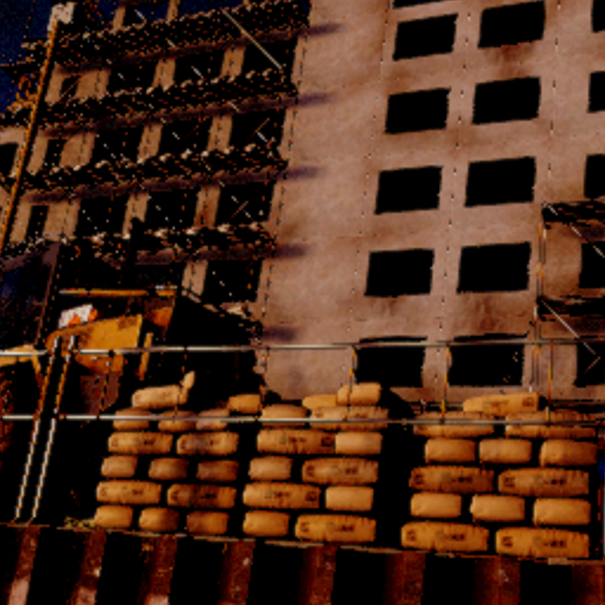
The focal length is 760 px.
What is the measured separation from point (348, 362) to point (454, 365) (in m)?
5.91

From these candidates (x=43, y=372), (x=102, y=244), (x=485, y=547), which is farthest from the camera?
(x=102, y=244)

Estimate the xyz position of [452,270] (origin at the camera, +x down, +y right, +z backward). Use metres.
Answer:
(-1.22, 6.28, -31.70)

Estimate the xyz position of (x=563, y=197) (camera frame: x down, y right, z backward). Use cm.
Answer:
(-416, 1067, -3120)

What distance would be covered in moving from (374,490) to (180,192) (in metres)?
35.8

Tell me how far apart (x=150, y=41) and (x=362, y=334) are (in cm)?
2125

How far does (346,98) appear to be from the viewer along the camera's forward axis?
37.9m

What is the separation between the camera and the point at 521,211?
31.7 m

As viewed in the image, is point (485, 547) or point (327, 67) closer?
point (485, 547)

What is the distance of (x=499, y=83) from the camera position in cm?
3512

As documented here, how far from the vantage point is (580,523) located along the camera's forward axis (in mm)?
4505

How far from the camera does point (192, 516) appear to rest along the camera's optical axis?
5642 millimetres

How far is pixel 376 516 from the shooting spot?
509 cm

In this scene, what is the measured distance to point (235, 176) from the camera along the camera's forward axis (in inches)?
1514

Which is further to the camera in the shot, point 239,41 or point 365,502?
point 239,41

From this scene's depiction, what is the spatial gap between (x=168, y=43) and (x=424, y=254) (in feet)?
62.4

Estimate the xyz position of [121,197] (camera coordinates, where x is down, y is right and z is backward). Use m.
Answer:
(-4.88, -8.82, -40.49)

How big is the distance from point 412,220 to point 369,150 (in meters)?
4.46

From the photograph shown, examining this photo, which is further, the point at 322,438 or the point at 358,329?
the point at 358,329

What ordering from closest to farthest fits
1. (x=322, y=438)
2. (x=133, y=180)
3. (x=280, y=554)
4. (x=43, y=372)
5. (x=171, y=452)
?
(x=280, y=554), (x=322, y=438), (x=171, y=452), (x=43, y=372), (x=133, y=180)

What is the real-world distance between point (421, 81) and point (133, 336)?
101ft

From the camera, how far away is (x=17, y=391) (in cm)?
820

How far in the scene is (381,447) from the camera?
5.16 metres
